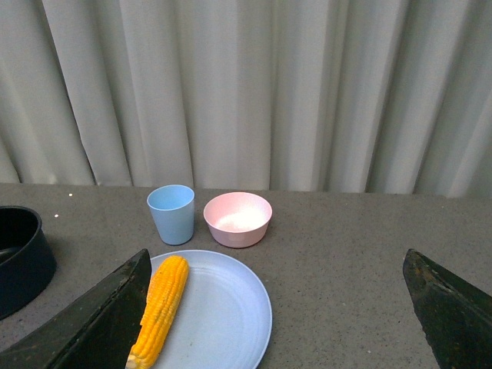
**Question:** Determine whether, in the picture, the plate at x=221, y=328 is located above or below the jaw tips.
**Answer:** below

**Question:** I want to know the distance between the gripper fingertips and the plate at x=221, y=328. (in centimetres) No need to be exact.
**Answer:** 32 cm

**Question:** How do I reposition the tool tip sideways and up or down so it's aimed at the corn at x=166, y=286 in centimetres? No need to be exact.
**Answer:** left: 11 cm; down: 23 cm

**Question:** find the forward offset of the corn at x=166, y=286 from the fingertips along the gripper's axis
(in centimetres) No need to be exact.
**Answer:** 20 cm

